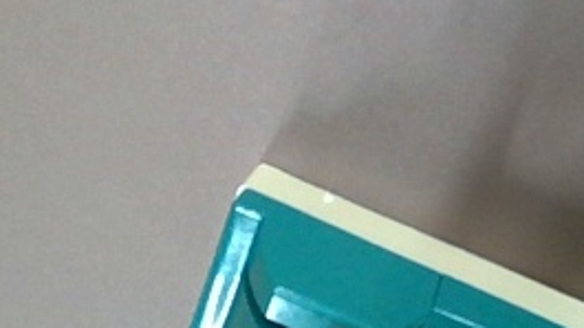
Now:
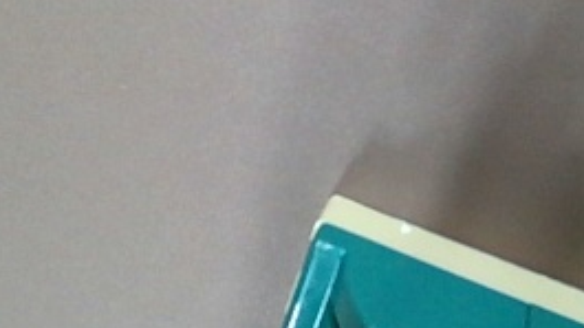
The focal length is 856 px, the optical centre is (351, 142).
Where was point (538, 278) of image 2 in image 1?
[455, 251]
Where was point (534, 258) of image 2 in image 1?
[452, 232]
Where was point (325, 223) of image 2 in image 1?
[248, 189]
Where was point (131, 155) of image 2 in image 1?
[67, 119]
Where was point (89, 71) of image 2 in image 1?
[27, 35]
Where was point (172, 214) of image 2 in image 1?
[106, 179]
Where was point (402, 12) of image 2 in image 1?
out of view
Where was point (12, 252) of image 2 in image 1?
out of view
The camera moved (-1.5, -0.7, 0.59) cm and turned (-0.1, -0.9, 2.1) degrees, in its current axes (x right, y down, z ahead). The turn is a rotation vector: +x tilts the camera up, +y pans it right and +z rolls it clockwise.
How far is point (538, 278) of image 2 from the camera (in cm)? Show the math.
Match in image 1: (455, 251)
Lens distortion: small
Corrected for the turn = (455, 251) rotated by (0.1, 0.9, -2.1) degrees = (473, 246)
Shift in x = 473 - 538 = -65 px
Pixels from centre = 473 - 351 = 122 px
Depth = (focal length · move right - pixels from centre · move ahead) / shift = (856 · (-1.5) - 122 · 0.59) / (-65) = (-1284 - 71.98) / (-65) = -1355.98 / (-65) = 20.9 cm
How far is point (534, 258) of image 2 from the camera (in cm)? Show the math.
Match in image 1: (452, 232)
Lens distortion: small
Corrected for the turn = (452, 232) rotated by (0.1, 0.9, -2.1) degrees = (469, 227)
Shift in x = 469 - 534 = -65 px
Pixels from centre = 469 - 351 = 118 px
Depth = (focal length · move right - pixels from centre · move ahead) / shift = (856 · (-1.5) - 118 · 0.59) / (-65) = (-1284 - 69.62) / (-65) = -1353.62 / (-65) = 20.8 cm
